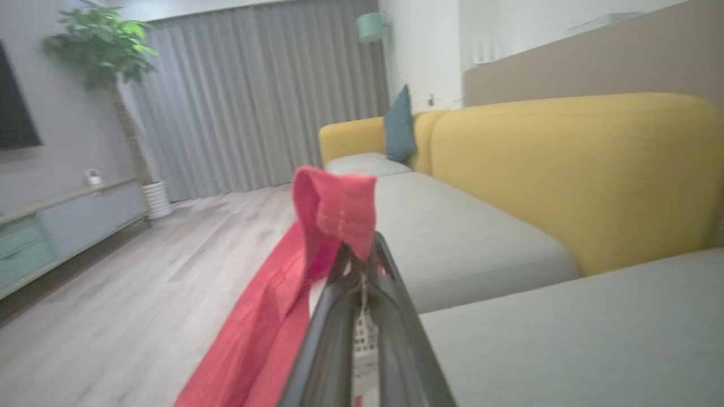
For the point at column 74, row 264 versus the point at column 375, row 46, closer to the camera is the point at column 74, row 264.
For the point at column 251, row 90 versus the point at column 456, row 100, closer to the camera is the point at column 456, row 100.
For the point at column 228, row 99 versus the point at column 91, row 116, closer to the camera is the point at column 91, row 116.
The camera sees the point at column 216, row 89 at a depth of 3.28 m.
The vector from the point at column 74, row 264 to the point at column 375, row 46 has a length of 3.66 m.
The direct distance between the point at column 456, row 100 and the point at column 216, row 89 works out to 2.89 m.
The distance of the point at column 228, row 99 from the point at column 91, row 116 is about 1.36 m.
